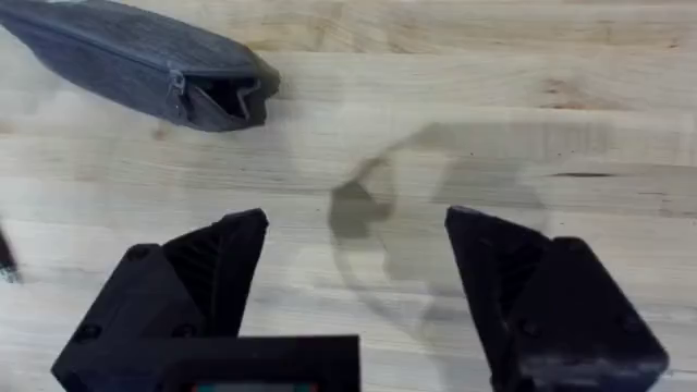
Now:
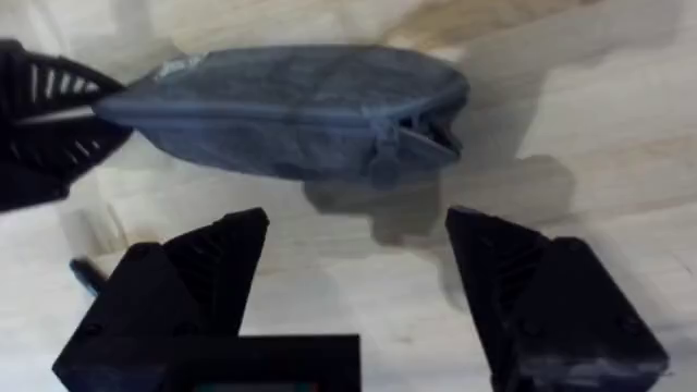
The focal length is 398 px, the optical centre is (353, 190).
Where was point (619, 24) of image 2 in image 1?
[378, 70]
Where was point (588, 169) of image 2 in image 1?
[343, 161]
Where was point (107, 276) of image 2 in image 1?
out of view
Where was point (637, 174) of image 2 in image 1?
[371, 173]
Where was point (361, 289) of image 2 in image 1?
[168, 212]
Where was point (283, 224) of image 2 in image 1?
[125, 146]
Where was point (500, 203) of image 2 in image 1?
[282, 170]
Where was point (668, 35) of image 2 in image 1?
[404, 86]
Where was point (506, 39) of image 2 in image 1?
[311, 58]
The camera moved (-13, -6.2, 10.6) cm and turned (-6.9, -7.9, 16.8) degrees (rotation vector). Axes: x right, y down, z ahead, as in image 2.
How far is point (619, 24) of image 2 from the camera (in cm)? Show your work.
Same point in image 1: (378, 70)
Lens distortion: small
With the camera's turn undone = (378, 70) rotated by (6.9, 7.9, -16.8) degrees = (390, 4)
Parallax in x = 390 - 619 = -229 px
Pixels from centre = 390 - 353 = 37 px
Depth = (focal length * move right - pixels from centre * move ahead) / parallax = (398 * (-13) - 37 * 10.6) / (-229) = (-5174 - 392.2) / (-229) = -5566.2 / (-229) = 24.3 cm
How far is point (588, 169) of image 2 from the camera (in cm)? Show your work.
Same point in image 1: (343, 161)
Lens distortion: small
With the camera's turn undone = (343, 161) rotated by (6.9, 7.9, -16.8) degrees = (382, 109)
Parallax in x = 382 - 588 = -206 px
Pixels from centre = 382 - 353 = 29 px
Depth = (focal length * move right - pixels from centre * move ahead) / parallax = (398 * (-13) - 29 * 10.6) / (-206) = (-5174 - 307.4) / (-206) = -5481.4 / (-206) = 26.6 cm
